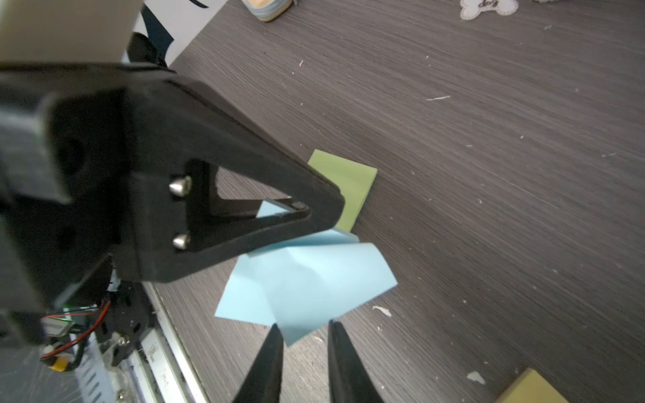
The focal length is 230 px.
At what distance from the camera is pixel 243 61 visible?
358mm

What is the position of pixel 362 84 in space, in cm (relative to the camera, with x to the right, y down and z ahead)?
(4.8, -13.4, 28.3)

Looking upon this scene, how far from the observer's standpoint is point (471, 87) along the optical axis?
24.5 cm

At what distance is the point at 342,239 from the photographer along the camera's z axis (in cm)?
11.2

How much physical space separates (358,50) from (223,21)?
283 millimetres

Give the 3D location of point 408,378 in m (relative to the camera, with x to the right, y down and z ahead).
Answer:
(0.067, 0.131, 0.182)

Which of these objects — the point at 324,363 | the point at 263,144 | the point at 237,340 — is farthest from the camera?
the point at 237,340

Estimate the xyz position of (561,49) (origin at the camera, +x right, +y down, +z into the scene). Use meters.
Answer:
(0.232, -0.138, 0.234)

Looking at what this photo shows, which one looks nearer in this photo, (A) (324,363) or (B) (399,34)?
(A) (324,363)

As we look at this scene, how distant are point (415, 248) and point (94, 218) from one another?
21.4 cm

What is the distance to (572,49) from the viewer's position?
9.11 inches

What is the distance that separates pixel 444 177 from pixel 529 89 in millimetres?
115

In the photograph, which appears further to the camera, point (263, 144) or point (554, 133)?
point (554, 133)

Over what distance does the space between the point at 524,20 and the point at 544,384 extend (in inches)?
12.43

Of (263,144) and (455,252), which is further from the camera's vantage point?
(455,252)

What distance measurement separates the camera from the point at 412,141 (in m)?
0.243

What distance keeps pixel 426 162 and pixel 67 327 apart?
0.446 metres

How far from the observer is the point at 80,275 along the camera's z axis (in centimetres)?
6.2

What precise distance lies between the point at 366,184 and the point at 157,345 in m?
0.284

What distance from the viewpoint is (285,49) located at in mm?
341

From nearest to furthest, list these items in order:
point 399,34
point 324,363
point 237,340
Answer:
1. point 324,363
2. point 237,340
3. point 399,34

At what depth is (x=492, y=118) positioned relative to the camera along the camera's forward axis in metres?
0.230

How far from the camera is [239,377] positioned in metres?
0.212
